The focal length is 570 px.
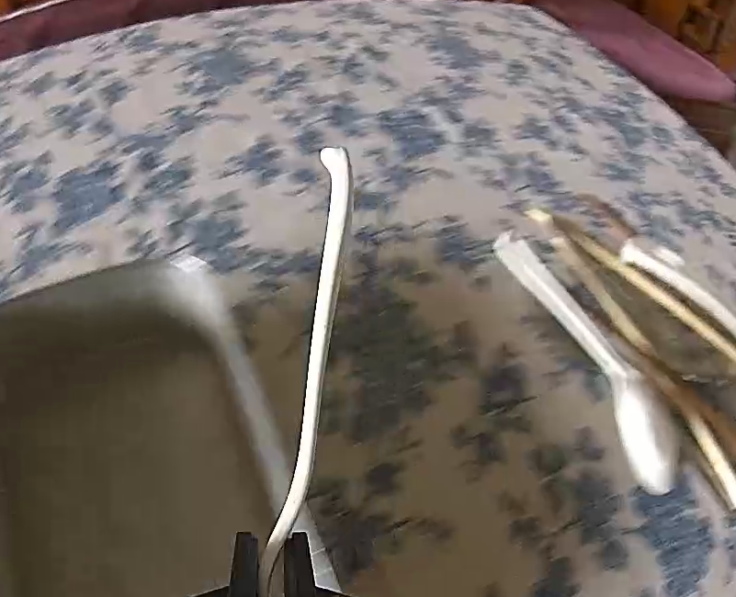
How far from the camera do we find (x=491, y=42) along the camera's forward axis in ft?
1.845

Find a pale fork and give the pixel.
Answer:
[329,300]

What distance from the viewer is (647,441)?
24.1 centimetres

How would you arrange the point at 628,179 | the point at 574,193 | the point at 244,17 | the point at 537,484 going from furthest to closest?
1. the point at 244,17
2. the point at 628,179
3. the point at 574,193
4. the point at 537,484

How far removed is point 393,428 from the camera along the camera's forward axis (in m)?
0.246

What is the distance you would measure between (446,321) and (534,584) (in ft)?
0.449

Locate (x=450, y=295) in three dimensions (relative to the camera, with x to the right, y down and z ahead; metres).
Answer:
(0.045, -0.003, 0.304)

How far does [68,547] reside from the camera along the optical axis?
18.6 centimetres

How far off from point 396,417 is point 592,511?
0.102 metres

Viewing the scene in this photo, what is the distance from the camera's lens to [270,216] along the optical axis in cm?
32.6

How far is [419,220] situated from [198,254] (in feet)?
0.429

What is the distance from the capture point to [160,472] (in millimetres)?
214

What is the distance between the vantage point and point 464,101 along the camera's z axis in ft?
1.487

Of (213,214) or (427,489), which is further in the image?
(213,214)

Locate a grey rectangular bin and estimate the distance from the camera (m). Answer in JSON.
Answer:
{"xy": [53, 484], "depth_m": 0.202}

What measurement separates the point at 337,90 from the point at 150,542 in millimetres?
363

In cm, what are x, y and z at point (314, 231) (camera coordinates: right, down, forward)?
(-2.9, -3.8, 32.1)

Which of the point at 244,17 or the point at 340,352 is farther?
the point at 244,17

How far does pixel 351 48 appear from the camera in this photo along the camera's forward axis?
0.497 meters
